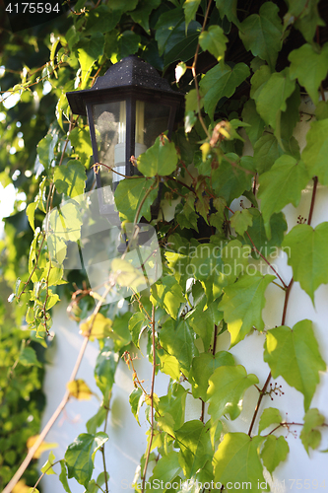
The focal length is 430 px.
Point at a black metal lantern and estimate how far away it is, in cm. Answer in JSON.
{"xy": [125, 118], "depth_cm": 73.4}
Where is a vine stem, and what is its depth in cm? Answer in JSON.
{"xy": [284, 309], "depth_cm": 67.8}
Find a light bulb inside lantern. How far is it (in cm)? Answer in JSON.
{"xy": [123, 138], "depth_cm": 74.6}
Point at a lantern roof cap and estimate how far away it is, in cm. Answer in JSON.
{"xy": [122, 81], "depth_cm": 71.1}
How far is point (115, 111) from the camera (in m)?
0.74
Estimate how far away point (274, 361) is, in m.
0.60
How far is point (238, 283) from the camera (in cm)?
66.9
